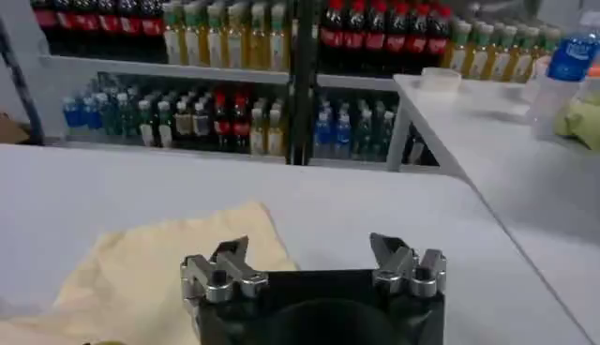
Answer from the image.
How much distance separates the camera from the spot at [567, 249]? Answer in a sentence.
The camera is 322 millimeters from the spot at [567, 249].
What's the 3D distance the spot at [498, 25] to the spot at [32, 232]? Answer in a sentence.
The distance is about 1298 millimeters.
I need to know which of the spot at [389, 217] and the spot at [498, 25] is farther from the camera. Answer in a sentence.
The farther one is the spot at [498, 25].
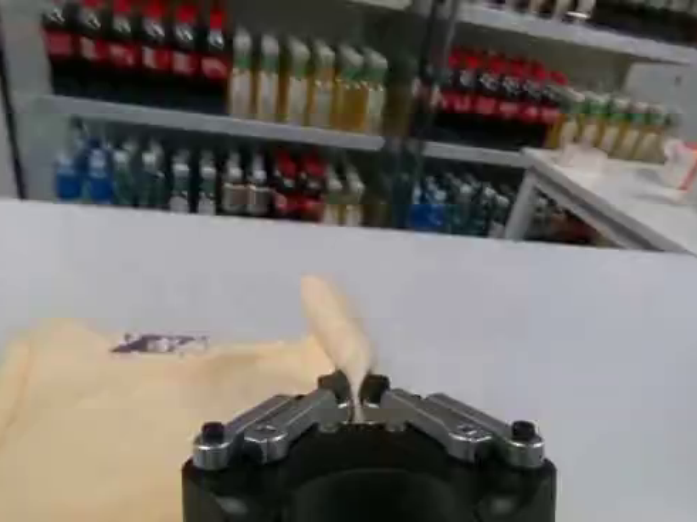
How much distance separates the camera from the spot at [145, 212]? Answer in a sentence.
The camera is 528 millimeters from the spot at [145, 212].
What's the 3D distance the spot at [498, 68] to the spot at [169, 334]? Answer in a sentence.
The distance is about 1298 millimeters.
I need to know which of the spot at [169, 334] and the spot at [498, 68] is farther from the camera. Answer in a sentence.
The farther one is the spot at [498, 68].
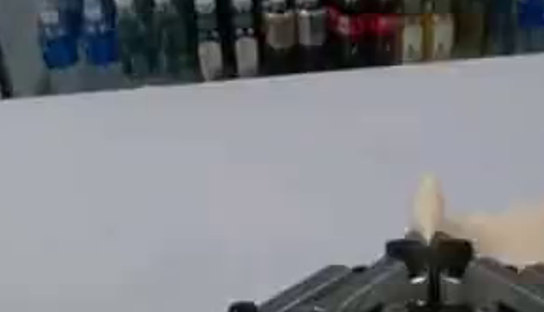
How much distance separates the camera from the spot at [223, 220]? Answer in a sentence.
The camera is 400 millimeters from the spot at [223, 220].
What's the 3D distance the spot at [68, 264] to the spot at [396, 123]? Answer in a sentence.
The distance is about 241 millimeters.
I need to know which of the spot at [529, 38] and the spot at [68, 264] is farther from the camera. Answer in a sentence.
The farther one is the spot at [529, 38].
